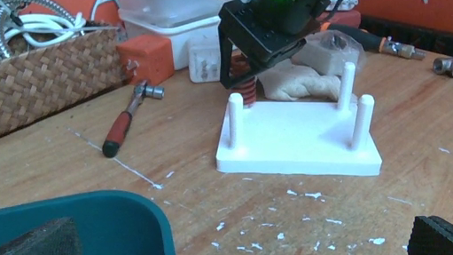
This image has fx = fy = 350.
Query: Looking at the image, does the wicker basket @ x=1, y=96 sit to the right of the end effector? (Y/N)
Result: N
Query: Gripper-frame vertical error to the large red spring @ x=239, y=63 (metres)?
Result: down: 0.047 m
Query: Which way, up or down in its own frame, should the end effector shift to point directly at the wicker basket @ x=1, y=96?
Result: down
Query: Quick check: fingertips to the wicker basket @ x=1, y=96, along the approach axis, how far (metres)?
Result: 0.277 m
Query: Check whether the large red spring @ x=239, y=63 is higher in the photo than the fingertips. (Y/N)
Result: Y
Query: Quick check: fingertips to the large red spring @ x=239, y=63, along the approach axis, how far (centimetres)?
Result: 30.0 cm
